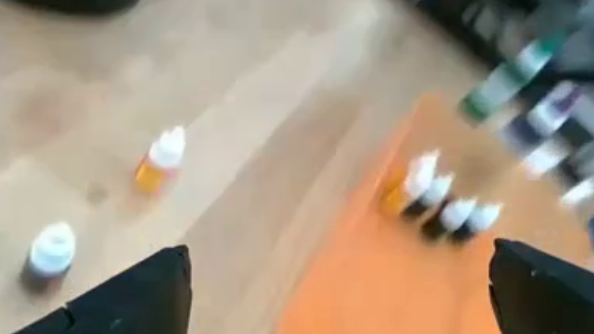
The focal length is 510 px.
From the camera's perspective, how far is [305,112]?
0.428m

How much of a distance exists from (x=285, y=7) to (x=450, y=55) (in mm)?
259

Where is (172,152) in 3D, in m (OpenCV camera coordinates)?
(-0.070, -0.008, 0.285)

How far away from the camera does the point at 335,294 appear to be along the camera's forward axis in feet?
1.088

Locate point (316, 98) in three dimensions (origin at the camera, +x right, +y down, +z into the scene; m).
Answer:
(0.017, -0.061, 0.449)

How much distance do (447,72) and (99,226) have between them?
1.586ft

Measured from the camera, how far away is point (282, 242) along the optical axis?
33.3cm

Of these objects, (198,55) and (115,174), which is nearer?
(115,174)

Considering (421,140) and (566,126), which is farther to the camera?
(566,126)

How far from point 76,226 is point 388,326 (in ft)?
0.676

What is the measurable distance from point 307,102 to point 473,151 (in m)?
0.170

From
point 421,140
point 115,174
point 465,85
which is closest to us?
point 115,174

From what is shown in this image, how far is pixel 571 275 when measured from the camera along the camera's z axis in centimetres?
8.4

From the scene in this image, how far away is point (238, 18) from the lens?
45.6 centimetres

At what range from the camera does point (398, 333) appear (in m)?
0.340

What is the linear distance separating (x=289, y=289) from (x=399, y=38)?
39.9cm

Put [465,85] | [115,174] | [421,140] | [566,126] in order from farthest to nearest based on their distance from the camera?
[566,126]
[465,85]
[421,140]
[115,174]

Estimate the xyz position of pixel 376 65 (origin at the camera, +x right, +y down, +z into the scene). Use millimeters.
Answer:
(84, -109, 542)

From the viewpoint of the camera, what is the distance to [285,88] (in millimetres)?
432

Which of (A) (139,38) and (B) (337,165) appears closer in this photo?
(A) (139,38)

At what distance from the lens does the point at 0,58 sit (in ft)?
0.978

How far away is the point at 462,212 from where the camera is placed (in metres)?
0.402

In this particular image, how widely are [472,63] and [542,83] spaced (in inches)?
4.37
